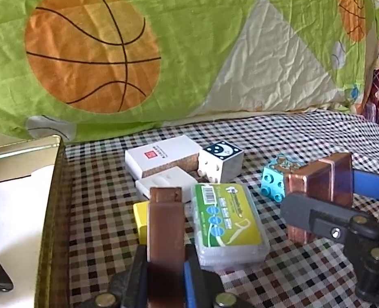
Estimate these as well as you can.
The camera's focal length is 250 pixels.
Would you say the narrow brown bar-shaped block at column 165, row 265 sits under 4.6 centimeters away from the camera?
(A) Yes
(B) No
B
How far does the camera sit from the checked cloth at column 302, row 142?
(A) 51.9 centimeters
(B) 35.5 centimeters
B
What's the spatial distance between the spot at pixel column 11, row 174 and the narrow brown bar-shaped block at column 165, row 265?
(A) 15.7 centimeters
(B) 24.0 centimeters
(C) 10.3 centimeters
B
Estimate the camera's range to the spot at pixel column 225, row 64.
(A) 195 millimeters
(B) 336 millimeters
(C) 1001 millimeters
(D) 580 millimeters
B
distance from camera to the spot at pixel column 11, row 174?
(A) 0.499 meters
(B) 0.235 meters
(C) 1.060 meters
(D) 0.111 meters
B
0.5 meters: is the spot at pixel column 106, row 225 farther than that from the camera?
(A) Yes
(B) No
B
